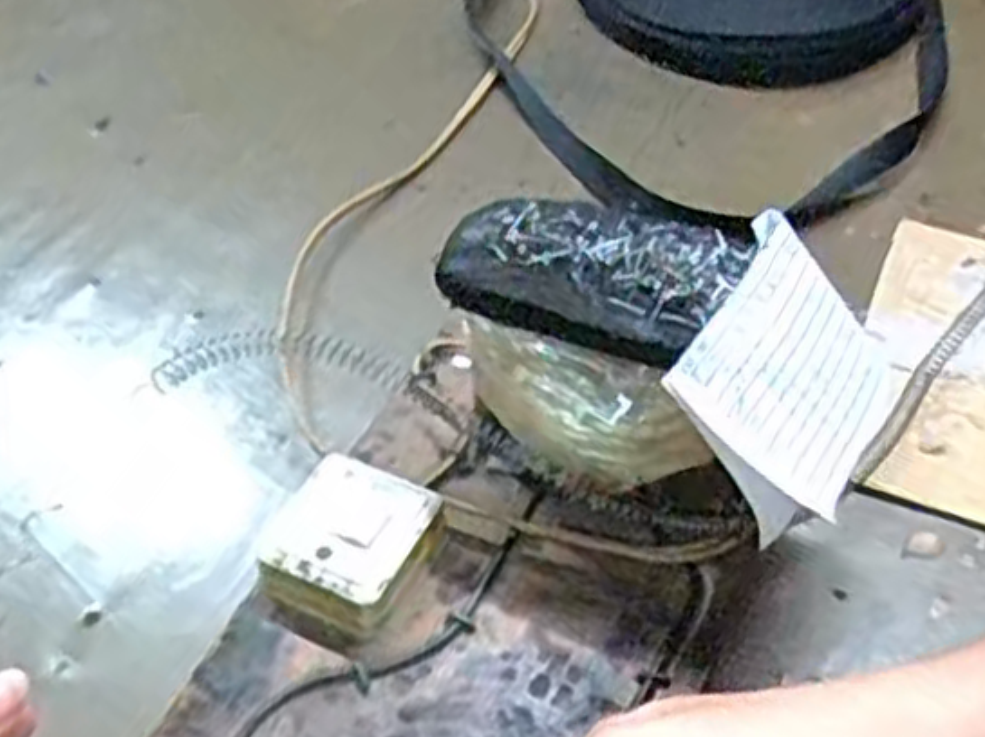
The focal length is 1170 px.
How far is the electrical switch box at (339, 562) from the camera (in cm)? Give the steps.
Endpoints: (408, 479), (300, 630)
Physical size ≈ 6.0 cm
Size in the image = √((408 − 300)² + (630 − 479)²) = 186 px
Depth = focal length × physical size ÷ size in the image = 1170 × 6.0 ÷ 186 = 37.7 cm
